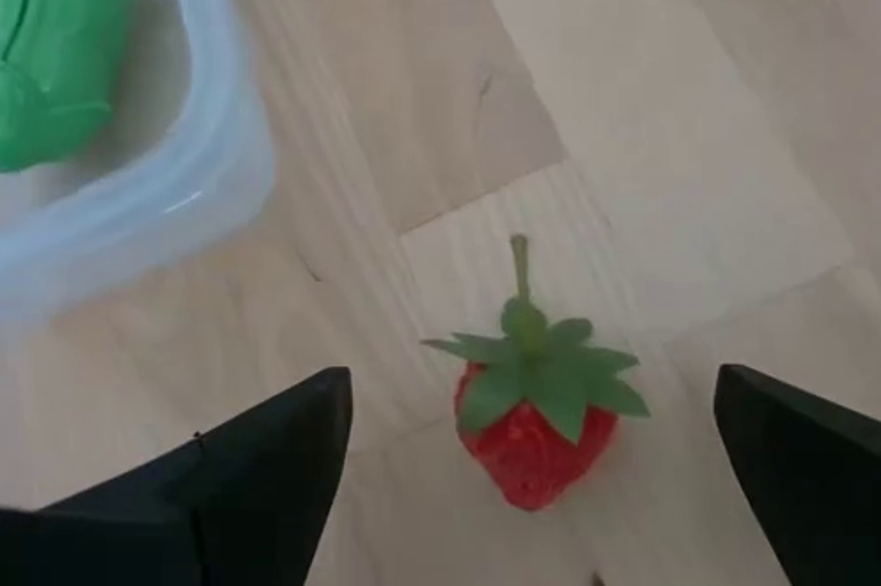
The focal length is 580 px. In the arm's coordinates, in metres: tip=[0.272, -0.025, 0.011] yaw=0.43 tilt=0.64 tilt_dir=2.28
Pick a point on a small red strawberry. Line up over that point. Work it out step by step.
Small red strawberry: pixel (543, 395)
Spot straight below the gripper: (533, 388)
Error right in the picture ≈ 0.002 m
Error up in the picture ≈ -0.002 m
Picture right, in the arm's axes = (cos(yaw), sin(yaw)) = (cos(0.43), sin(0.43)) = (0.909, 0.417)
Picture up, in the arm's axes = (-sin(yaw), cos(yaw)) = (-0.417, 0.909)
Move = error right × picture right + error up × picture up = 0.002 × (0.909, 0.417) + (-0.002) × (-0.417, 0.909) = (0.003, -0.001) m
Target = tip + move = (0.272, -0.025) + (0.003, -0.001) = (0.275, -0.026) m
Distance to move = √(0.003² + (-0.001)²) = 0.003 m
Already lined up (within 0.02 m)? 0.003 < 0.02, so yes
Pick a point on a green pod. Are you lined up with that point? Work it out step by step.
Green pod: pixel (46, 55)
Spot straight below the gripper: (533, 388)
Error right in the picture ≈ -0.116 m
Error up in the picture ≈ 0.082 m
Picture right, in the arm's axes = (cos(yaw), sin(yaw)) = (cos(0.43), sin(0.43)) = (0.909, 0.417)
Picture up, in the arm's axes = (-sin(yaw), cos(yaw)) = (-0.417, 0.909)
Move = error right × picture right + error up × picture up = -0.116 × (0.909, 0.417) + 0.082 × (-0.417, 0.909) = (-0.140, 0.026) m
Target = tip + move = (0.272, -0.025) + (-0.140, 0.026) = (0.132, 0.001) m
Distance to move = √((-0.140)² + 0.026²) = 0.142 m
Lined up (within 0.02 m)? 0.142 ≥ 0.02, so no
